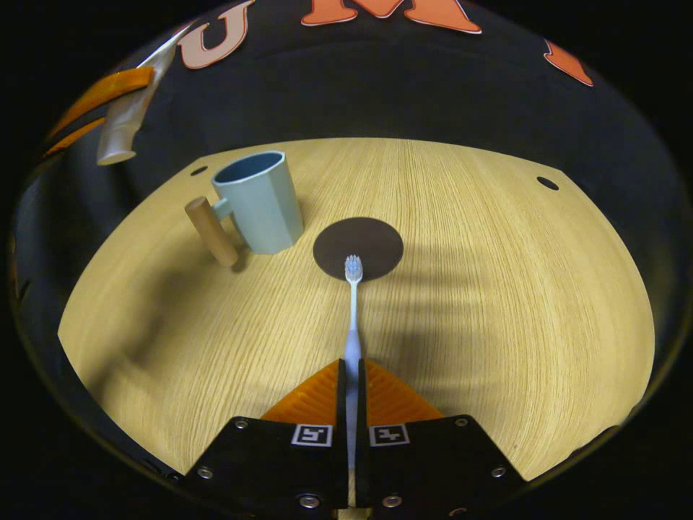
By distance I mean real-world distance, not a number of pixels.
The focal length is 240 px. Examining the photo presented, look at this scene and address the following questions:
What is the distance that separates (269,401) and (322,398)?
68 millimetres

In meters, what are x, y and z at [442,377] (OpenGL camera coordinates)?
(0.067, -0.092, -0.133)

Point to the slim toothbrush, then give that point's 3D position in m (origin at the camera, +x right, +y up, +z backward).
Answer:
[352, 317], at (0.004, -0.048, -0.165)

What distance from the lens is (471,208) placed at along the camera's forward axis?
0.840ft

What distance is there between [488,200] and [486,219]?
5.5 centimetres

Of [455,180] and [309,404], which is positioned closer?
[309,404]

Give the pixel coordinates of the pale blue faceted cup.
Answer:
(258, 201)

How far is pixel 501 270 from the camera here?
18.8 centimetres

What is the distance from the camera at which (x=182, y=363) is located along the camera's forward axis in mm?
151

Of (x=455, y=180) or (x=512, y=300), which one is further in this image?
(x=455, y=180)

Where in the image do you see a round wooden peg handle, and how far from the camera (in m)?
[210,232], 0.169 m

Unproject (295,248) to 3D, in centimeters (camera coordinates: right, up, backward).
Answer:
(-5.2, 1.3, -23.3)

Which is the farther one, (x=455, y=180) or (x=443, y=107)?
(x=443, y=107)

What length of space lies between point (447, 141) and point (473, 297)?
0.432 meters

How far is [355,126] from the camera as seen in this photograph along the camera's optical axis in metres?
0.446

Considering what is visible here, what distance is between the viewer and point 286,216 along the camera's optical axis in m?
0.213

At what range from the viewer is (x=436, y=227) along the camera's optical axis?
0.237 metres

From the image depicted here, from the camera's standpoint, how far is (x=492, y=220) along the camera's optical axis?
0.238 meters

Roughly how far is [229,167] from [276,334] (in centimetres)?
18.9

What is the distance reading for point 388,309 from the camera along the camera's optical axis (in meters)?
0.176
